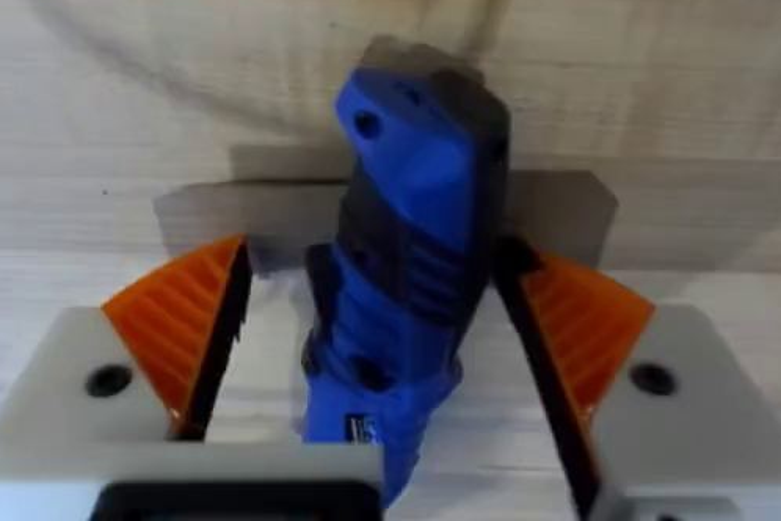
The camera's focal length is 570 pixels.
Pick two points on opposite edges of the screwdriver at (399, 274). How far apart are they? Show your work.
True size ≈ 5.5 cm
Endpoints: (306, 256), (483, 291)
Size in pixels = sqrt((483 - 306)^2 + (291 - 256)^2) = 180 px
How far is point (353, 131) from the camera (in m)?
0.154
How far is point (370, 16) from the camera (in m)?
0.149
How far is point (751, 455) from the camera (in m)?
0.093
